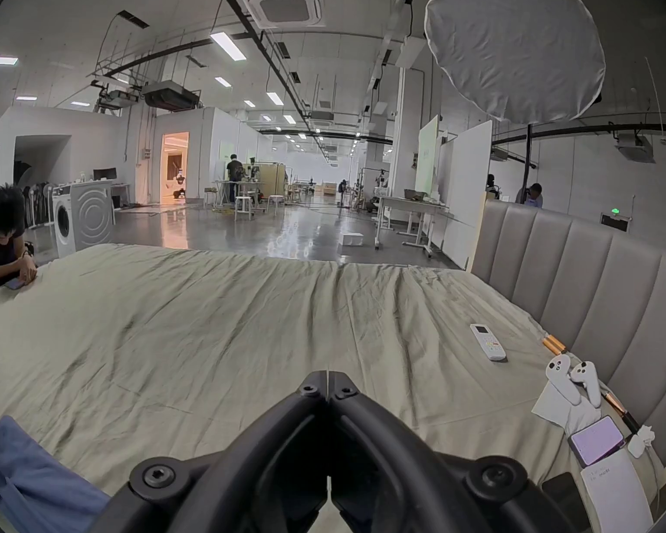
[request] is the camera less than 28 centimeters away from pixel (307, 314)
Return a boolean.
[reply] false
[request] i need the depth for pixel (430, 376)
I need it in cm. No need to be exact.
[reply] About 41 centimeters.
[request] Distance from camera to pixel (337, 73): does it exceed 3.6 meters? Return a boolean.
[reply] true
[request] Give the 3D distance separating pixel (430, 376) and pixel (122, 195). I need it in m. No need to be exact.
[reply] I'd say 8.09 meters.
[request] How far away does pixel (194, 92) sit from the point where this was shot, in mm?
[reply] 5285 millimeters, roughly.
